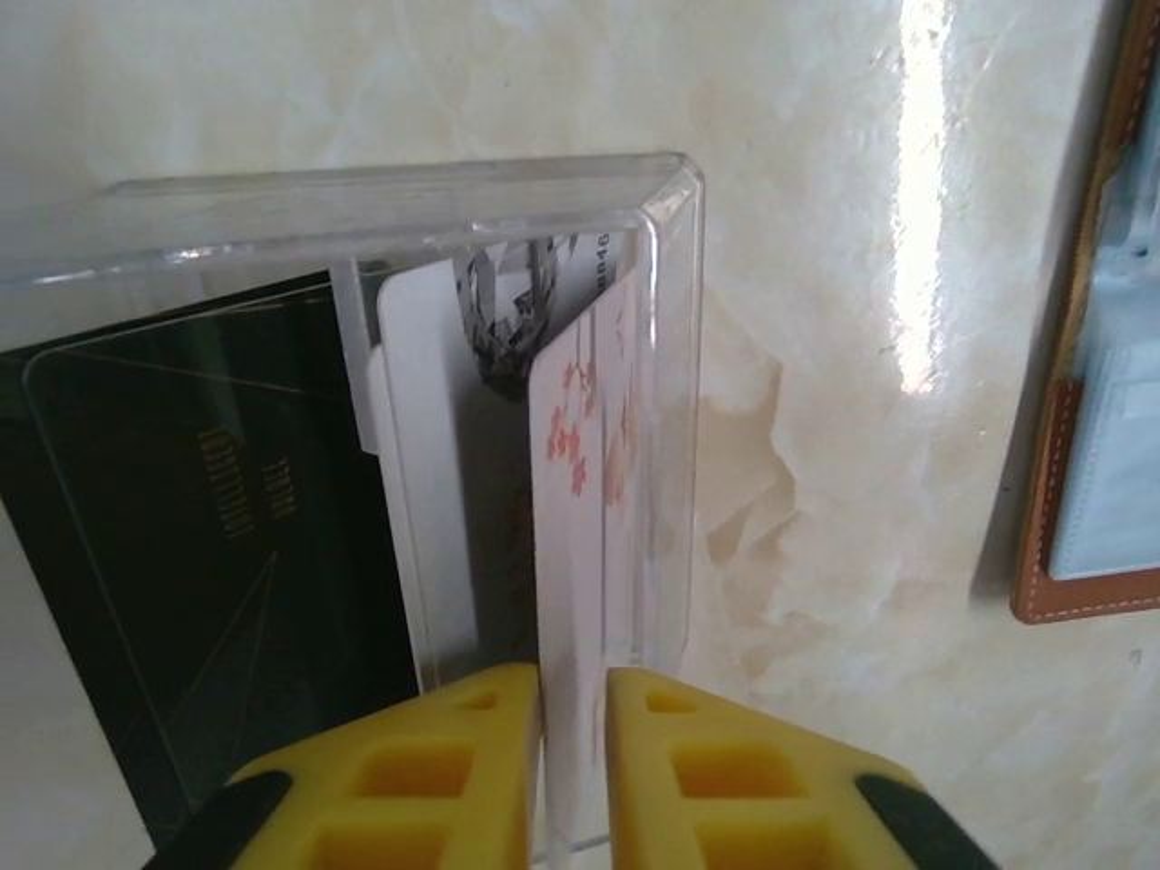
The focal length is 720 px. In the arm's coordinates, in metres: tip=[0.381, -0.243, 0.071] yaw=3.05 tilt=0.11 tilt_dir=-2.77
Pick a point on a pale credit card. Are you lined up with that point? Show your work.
Pale credit card: at (586, 526)
Where the gripper would land: (574, 701)
Error right in the picture ≈ 0.002 m
Error up in the picture ≈ 0.023 m
Picture right, in the arm's axes = (cos(yaw), sin(yaw)) = (cos(3.05), sin(3.05)) = (-0.996, 0.091)
Picture up, in the arm's axes = (-sin(yaw), cos(yaw)) = (-0.091, -0.996)
Move = error right * picture right + error up * picture up = 0.002 * (-0.996, 0.091) + 0.023 * (-0.091, -0.996) = (-0.004, -0.023) m
Goal = tip + move = (0.381, -0.243) + (-0.004, -0.023) = (0.377, -0.266) m
Distance to move = sqrt((-0.004)^2 + (-0.023)^2) = 0.023 m
Lined up (within 0.02 m)? 0.023 >= 0.02, so no
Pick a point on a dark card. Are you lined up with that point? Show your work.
Dark card: at (200, 526)
Where the gripper would land: (574, 701)
Error right in the picture ≈ -0.044 m
Error up in the picture ≈ 0.027 m
Picture right, in the arm's axes = (cos(yaw), sin(yaw)) = (cos(3.05), sin(3.05)) = (-0.996, 0.091)
Picture up, in the arm's axes = (-sin(yaw), cos(yaw)) = (-0.091, -0.996)
Move = error right * picture right + error up * picture up = -0.044 * (-0.996, 0.091) + 0.027 * (-0.091, -0.996) = (0.041, -0.031) m
Goal = tip + move = (0.381, -0.243) + (0.041, -0.031) = (0.422, -0.274) m
Distance to move = sqrt(0.041^2 + (-0.031)^2) = 0.051 m
Lined up (within 0.02 m)? 0.051 >= 0.02, so no
